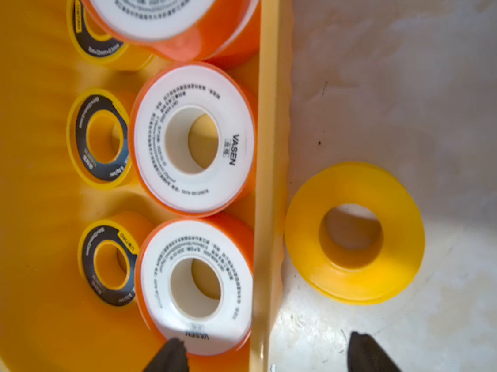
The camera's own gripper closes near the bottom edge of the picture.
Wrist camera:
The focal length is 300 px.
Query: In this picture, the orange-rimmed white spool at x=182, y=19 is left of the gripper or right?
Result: left
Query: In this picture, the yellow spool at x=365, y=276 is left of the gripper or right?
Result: right
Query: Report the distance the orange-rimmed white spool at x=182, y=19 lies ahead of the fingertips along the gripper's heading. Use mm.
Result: 68 mm
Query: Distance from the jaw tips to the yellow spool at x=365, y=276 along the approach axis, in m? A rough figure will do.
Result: 0.04 m
